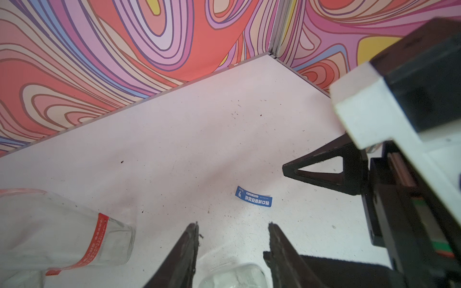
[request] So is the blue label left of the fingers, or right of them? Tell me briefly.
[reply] Right.
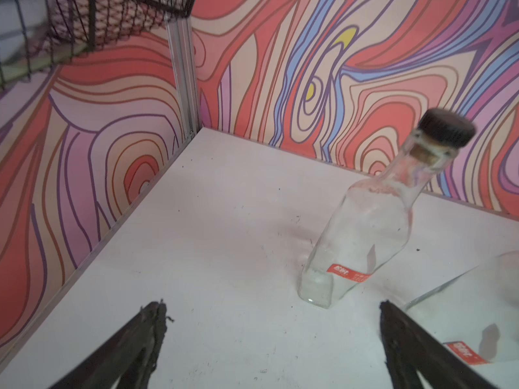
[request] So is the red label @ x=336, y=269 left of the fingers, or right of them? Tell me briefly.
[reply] Right.
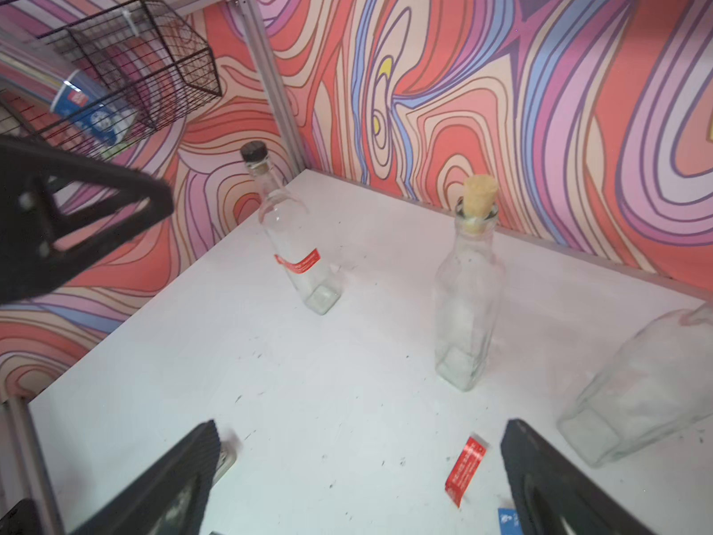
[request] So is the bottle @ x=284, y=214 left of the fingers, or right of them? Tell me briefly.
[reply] Left.
